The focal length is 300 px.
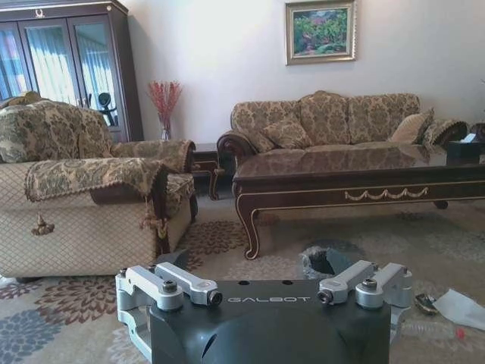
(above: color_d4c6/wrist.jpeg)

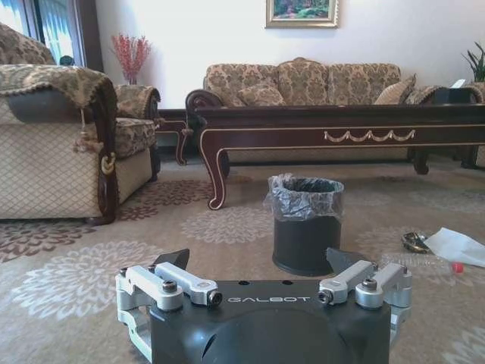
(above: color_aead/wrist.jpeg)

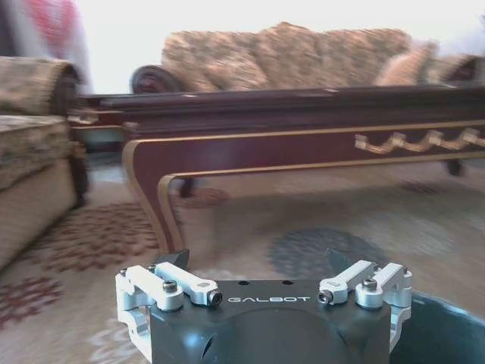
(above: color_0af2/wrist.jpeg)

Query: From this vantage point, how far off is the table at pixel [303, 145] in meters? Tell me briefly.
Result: 0.78 m.
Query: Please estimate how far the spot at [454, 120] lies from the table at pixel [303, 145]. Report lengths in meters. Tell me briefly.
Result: 0.43 m
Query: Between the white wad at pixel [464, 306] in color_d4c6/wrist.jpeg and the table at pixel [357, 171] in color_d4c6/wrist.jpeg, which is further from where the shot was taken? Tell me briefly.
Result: Farther: the table
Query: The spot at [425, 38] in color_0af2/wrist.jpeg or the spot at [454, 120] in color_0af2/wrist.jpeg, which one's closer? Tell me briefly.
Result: The spot at [454, 120] in color_0af2/wrist.jpeg.
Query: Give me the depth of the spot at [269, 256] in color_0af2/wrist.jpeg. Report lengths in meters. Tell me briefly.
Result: Maybe 0.96 m.
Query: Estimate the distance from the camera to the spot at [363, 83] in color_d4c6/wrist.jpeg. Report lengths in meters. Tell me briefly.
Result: Estimated at 3.47 m.
